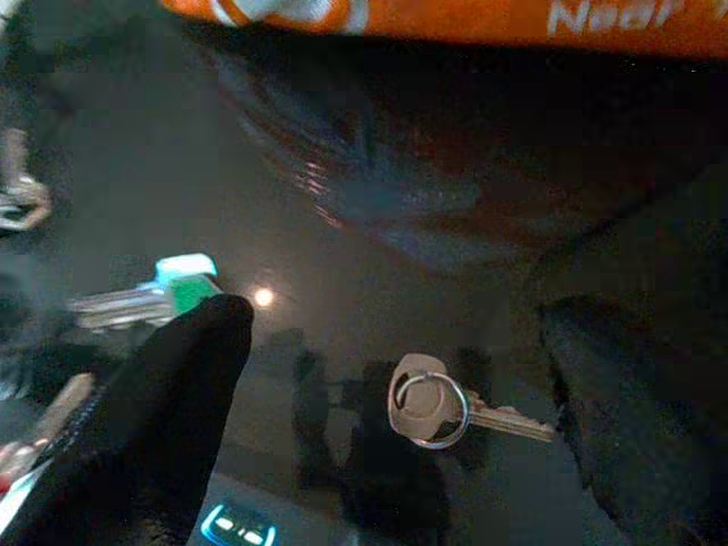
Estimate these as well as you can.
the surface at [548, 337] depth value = 0.095 m
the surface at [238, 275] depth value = 0.162 m
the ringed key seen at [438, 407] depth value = 0.145 m
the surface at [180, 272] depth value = 0.161 m
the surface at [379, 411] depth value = 0.148 m
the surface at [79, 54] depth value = 0.192 m
